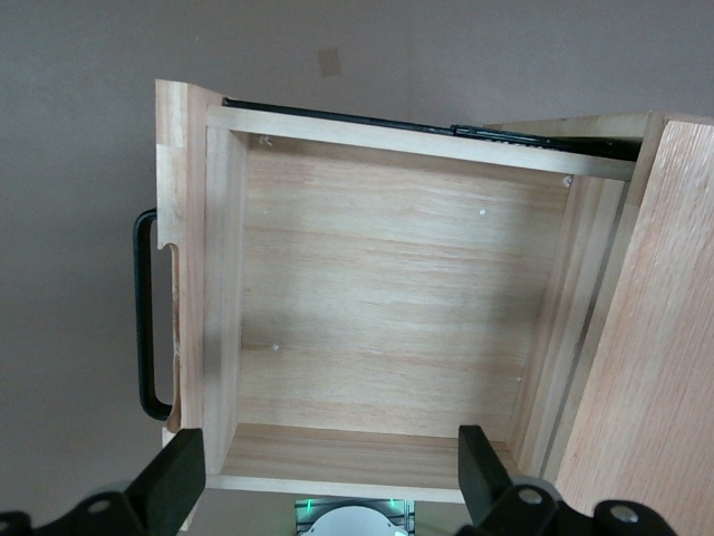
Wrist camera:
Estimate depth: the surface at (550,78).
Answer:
528 mm
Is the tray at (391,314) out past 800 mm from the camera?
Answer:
No
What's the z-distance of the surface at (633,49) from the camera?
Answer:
523 mm
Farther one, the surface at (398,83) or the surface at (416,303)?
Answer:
The surface at (398,83)
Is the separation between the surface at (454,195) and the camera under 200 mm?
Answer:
No
